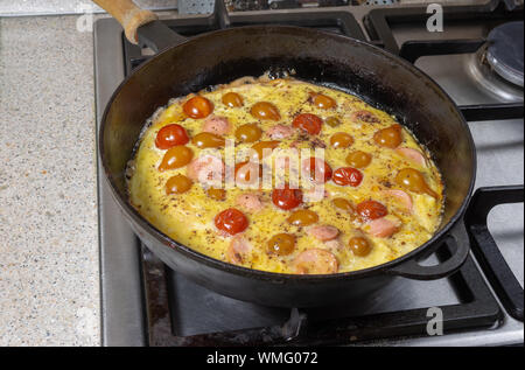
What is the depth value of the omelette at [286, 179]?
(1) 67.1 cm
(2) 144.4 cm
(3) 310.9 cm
(1)
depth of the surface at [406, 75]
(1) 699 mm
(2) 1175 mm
(1)
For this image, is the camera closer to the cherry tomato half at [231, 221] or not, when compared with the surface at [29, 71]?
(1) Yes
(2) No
(1)
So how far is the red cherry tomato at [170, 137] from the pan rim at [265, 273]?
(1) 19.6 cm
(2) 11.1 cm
(1)
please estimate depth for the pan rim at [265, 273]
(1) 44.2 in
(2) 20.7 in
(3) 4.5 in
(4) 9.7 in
(2)
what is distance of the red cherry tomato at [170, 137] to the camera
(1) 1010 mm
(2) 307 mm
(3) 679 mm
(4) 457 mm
(3)
